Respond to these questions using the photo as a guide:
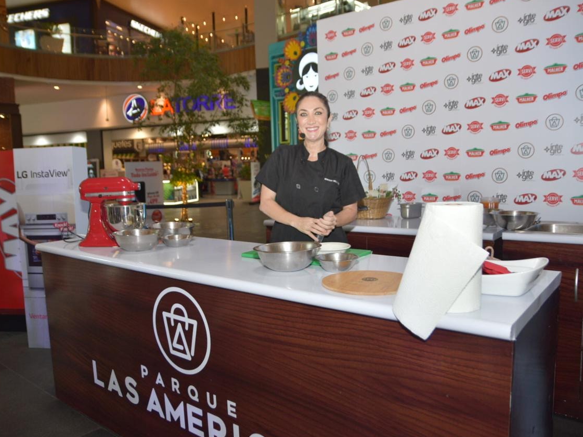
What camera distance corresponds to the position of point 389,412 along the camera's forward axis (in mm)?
1433

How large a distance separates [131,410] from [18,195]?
7.51 feet

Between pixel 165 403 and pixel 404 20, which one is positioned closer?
pixel 165 403

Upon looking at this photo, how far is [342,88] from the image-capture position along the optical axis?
5.02m

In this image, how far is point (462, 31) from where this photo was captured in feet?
13.8

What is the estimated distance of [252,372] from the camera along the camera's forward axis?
1802 millimetres

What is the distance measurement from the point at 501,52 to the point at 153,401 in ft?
12.8

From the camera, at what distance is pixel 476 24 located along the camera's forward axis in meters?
4.12

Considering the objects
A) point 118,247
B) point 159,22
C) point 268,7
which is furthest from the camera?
point 159,22

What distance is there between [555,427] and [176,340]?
83.8 inches

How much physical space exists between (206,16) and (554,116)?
16.9m

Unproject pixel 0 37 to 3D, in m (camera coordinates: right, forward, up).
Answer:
(-7.88, 12.17, 4.91)

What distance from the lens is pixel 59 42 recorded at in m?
13.8

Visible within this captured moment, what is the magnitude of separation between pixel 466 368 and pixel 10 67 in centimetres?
1461

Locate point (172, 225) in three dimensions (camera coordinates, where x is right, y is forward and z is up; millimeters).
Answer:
(-728, 2781, -45)

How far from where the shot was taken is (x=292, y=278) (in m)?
1.80

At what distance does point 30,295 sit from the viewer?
12.3 feet

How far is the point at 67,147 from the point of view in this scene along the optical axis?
370cm

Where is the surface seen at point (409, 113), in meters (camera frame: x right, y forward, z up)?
(1.17, 4.57, 1.05)

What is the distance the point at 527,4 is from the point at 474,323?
12.1 feet

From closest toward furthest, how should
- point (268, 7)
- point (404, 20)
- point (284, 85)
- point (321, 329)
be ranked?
point (321, 329) < point (404, 20) < point (284, 85) < point (268, 7)

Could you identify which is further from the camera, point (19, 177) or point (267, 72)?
point (267, 72)

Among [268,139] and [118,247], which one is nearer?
[118,247]
